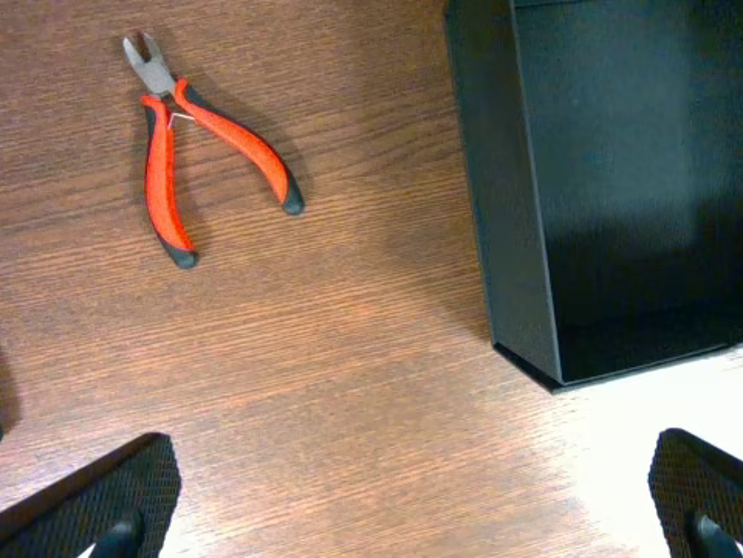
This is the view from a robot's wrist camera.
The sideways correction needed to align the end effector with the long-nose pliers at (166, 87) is 5 inches to the left.
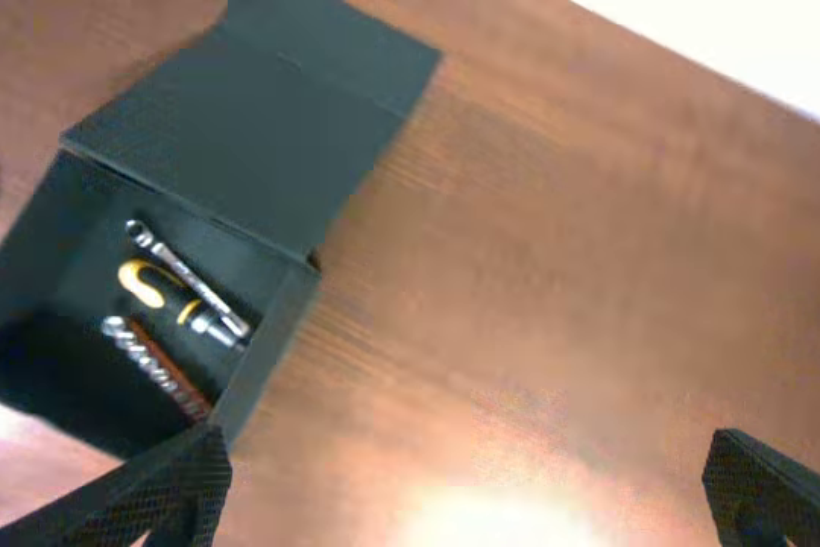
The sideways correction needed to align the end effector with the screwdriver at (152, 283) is 10 inches to the left.
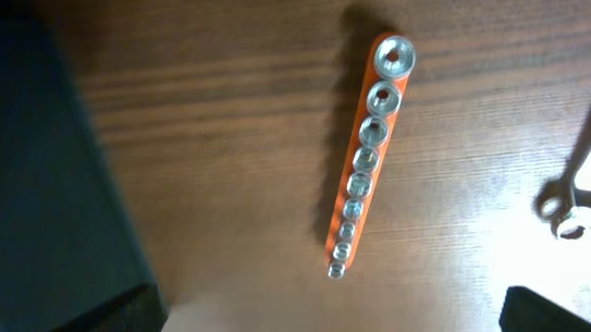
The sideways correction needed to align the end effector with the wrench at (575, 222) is 5 inches to the right.
